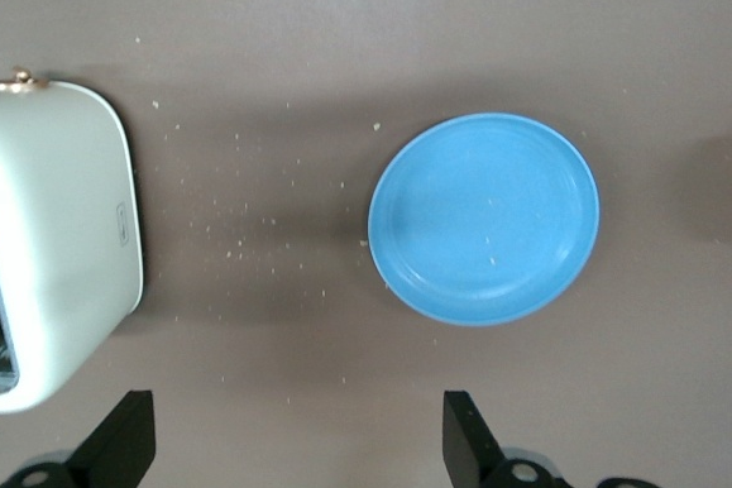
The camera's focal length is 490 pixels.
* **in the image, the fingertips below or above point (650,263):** below
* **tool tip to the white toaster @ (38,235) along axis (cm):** 16.8
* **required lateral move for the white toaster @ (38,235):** left
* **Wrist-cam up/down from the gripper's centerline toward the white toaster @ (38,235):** up
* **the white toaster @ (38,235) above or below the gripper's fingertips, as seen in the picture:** above
